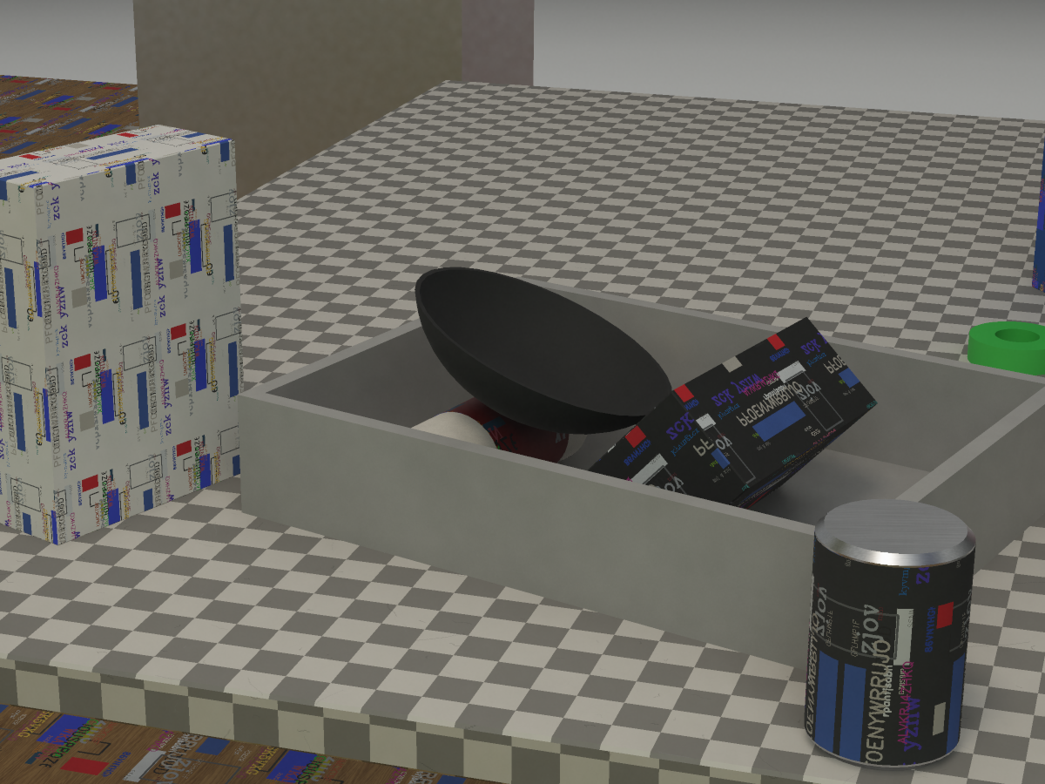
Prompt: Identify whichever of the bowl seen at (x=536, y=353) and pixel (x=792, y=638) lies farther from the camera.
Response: The bowl seen at (x=536, y=353)

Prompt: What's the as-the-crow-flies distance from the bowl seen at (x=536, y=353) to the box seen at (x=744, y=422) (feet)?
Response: 0.7 ft

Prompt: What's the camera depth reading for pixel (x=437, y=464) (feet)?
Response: 4.0 ft

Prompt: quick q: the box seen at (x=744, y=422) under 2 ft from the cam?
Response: No

